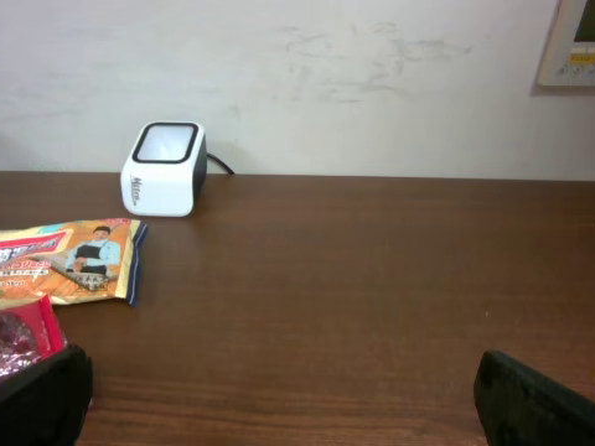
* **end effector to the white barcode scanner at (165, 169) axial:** 39.9 centimetres
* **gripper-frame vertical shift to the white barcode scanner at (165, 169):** down 7.3 centimetres
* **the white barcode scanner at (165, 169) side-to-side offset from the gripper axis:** left 14.4 centimetres
